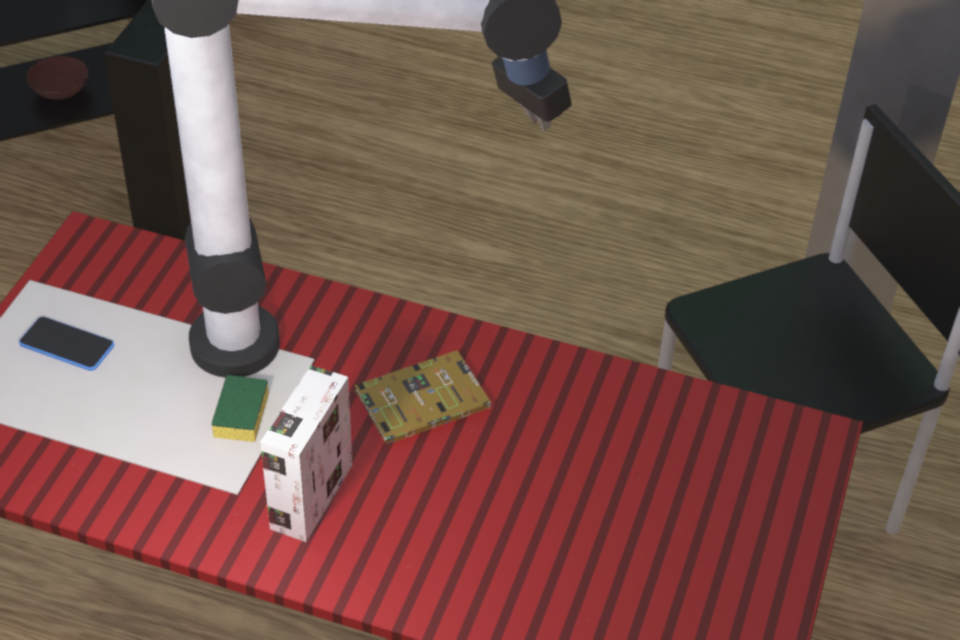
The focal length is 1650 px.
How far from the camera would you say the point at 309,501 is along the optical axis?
7.706ft

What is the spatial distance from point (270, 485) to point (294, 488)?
41 millimetres

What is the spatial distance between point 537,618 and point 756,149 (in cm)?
232.4

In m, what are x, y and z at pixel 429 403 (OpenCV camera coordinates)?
(-0.079, 0.130, 2.566)

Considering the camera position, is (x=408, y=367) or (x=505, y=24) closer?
(x=505, y=24)

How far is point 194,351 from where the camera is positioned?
8.528 feet

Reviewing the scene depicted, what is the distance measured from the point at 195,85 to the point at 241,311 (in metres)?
0.424

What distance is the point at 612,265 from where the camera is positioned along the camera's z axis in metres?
4.041

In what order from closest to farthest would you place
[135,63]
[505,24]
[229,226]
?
[505,24]
[229,226]
[135,63]

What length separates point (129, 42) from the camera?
3.703m

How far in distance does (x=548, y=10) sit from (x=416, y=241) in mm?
1882

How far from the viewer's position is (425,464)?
2497 mm

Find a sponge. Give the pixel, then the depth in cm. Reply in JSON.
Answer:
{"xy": [240, 408], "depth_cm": 251.7}

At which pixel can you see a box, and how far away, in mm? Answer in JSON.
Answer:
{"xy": [307, 452], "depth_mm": 2277}

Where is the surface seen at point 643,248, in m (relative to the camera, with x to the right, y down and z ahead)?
(0.406, -0.178, 4.086)

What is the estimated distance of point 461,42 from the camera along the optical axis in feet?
15.277

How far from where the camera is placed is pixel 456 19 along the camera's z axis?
223.1 cm

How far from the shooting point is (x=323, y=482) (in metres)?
2.384

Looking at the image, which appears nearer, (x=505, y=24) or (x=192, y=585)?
(x=505, y=24)
